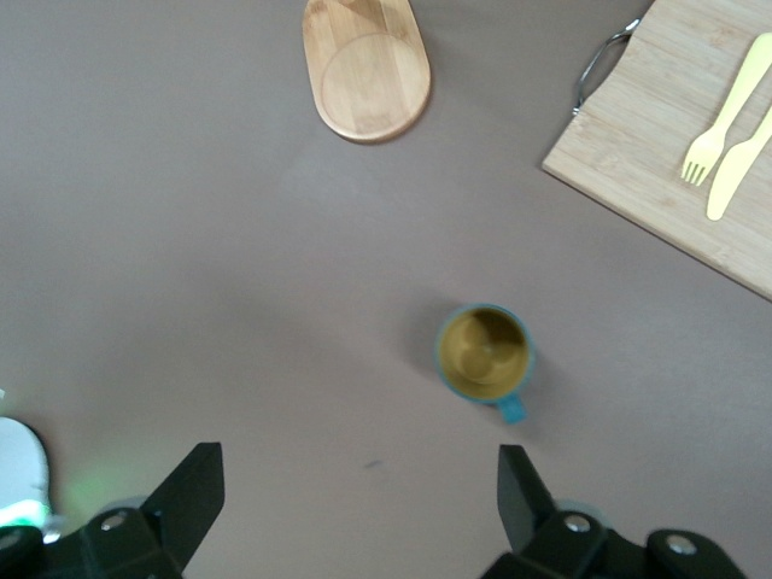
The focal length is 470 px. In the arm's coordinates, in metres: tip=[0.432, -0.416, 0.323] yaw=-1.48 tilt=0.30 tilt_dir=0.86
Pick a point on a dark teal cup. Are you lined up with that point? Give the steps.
Dark teal cup: at (486, 351)
Spot straight below the gripper: (449, 393)
Offset right in the picture ~ 0.040 m
Offset up in the picture ~ 0.043 m
Picture right, in the arm's axes = (cos(yaw), sin(yaw)) = (cos(-1.48), sin(-1.48)) = (0.091, -0.996)
Picture up, in the arm's axes = (-sin(yaw), cos(yaw)) = (0.996, 0.091)
Move = offset right * picture right + offset up * picture up = 0.040 * (0.091, -0.996) + 0.043 * (0.996, 0.091) = (0.046, -0.036) m
Goal = tip + move = (0.432, -0.416) + (0.046, -0.036) = (0.478, -0.452) m
Distance to move = sqrt(0.046**2 + (-0.036)**2) = 0.058 m
Lined up (within 0.02 m)? 0.058 >= 0.02, so no
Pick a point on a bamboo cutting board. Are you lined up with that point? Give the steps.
Bamboo cutting board: at (641, 133)
Spot straight below the gripper: (449, 393)
Offset right in the picture ~ 0.198 m
Offset up in the picture ~ 0.251 m
Picture right, in the arm's axes = (cos(yaw), sin(yaw)) = (cos(-1.48), sin(-1.48)) = (0.091, -0.996)
Picture up, in the arm's axes = (-sin(yaw), cos(yaw)) = (0.996, 0.091)
Move = offset right * picture right + offset up * picture up = 0.198 * (0.091, -0.996) + 0.251 * (0.996, 0.091) = (0.268, -0.174) m
Goal = tip + move = (0.432, -0.416) + (0.268, -0.174) = (0.700, -0.590) m
Distance to move = sqrt(0.268**2 + (-0.174)**2) = 0.320 m
Lined up (within 0.02 m)? 0.320 >= 0.02, so no
